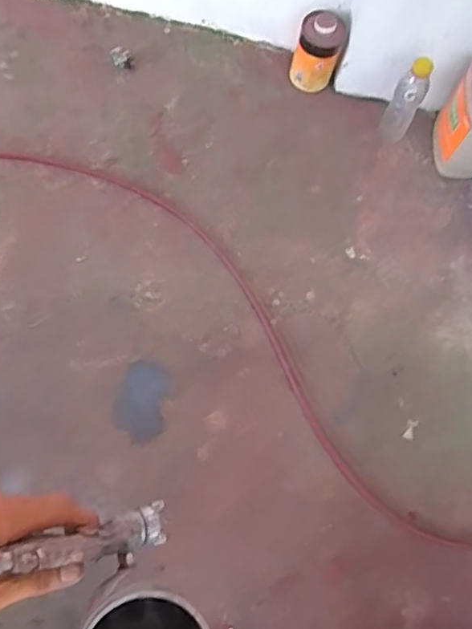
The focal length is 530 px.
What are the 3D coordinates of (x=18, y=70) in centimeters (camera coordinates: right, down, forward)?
(-53.0, -59.3, 127.3)

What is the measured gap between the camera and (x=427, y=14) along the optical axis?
1142 millimetres

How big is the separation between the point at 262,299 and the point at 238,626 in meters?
0.616

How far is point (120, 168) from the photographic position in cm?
121.5

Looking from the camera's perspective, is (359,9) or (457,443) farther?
(359,9)

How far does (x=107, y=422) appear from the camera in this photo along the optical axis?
3.310 feet

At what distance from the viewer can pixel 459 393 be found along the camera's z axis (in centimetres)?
110.5

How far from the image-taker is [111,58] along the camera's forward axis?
129.1cm

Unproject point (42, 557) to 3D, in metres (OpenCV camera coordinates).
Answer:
(-0.135, 0.169, 0.363)

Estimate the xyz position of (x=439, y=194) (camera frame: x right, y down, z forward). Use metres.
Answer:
(0.492, -0.290, 1.294)

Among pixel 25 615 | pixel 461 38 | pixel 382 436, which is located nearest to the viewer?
pixel 25 615

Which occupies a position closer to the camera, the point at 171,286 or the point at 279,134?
the point at 171,286

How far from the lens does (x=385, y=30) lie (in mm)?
1191

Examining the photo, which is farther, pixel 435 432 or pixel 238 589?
pixel 435 432

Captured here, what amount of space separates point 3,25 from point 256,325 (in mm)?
991

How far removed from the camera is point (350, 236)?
121.7cm

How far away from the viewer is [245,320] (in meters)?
1.109

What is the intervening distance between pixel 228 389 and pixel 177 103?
71.2 centimetres

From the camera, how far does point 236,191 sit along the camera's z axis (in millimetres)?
1212

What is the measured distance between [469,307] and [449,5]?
638 mm

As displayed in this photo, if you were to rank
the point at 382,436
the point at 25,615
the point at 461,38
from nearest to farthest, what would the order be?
the point at 25,615 < the point at 382,436 < the point at 461,38

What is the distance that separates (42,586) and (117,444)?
0.616m

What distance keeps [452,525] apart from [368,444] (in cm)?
20.7
